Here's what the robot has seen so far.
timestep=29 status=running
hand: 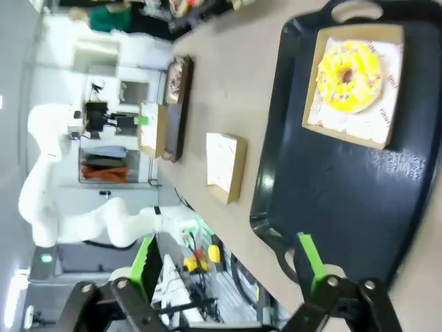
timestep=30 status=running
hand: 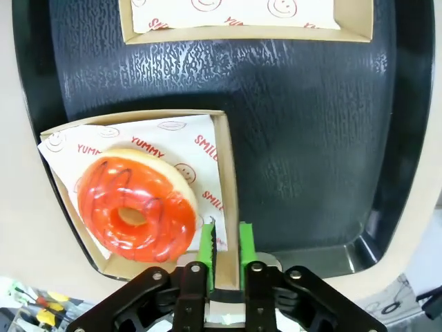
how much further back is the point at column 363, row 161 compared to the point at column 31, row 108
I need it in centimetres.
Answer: about 3.9 centimeters
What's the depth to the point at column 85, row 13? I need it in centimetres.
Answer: about 12.7 centimeters
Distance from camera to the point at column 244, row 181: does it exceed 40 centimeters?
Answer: no
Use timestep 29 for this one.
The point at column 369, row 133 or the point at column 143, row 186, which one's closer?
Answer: the point at column 369, row 133
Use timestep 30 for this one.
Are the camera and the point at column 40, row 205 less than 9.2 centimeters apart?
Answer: no
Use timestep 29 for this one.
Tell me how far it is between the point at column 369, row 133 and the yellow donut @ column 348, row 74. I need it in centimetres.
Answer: about 7.3 centimeters
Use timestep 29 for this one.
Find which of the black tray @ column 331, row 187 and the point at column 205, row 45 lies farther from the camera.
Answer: the point at column 205, row 45
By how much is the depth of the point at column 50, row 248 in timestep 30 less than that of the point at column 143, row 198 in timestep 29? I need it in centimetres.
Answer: 412.1 centimeters
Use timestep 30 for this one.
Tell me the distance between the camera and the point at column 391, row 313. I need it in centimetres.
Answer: about 200.3 centimeters
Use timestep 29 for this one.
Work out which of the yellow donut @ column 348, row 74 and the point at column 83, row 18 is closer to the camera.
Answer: the yellow donut @ column 348, row 74
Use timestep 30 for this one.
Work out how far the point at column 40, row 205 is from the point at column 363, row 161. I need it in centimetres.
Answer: about 30.9 centimeters
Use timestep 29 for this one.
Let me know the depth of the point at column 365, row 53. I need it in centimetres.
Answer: about 23.2 centimeters
